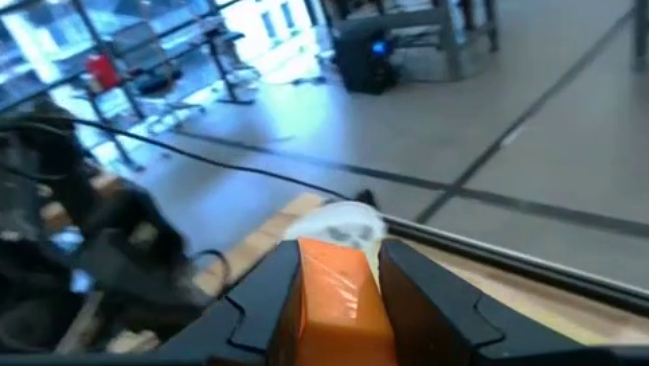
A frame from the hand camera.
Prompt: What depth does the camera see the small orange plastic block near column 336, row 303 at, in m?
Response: 0.10 m

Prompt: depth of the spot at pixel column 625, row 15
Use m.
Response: 3.49 m

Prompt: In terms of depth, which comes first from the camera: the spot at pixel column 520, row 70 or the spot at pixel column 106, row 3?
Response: the spot at pixel column 520, row 70

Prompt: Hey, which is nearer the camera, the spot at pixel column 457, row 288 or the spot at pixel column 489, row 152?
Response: the spot at pixel column 457, row 288

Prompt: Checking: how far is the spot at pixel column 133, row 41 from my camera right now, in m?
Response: 4.32 m

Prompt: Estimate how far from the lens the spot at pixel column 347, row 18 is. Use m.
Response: 4.03 m

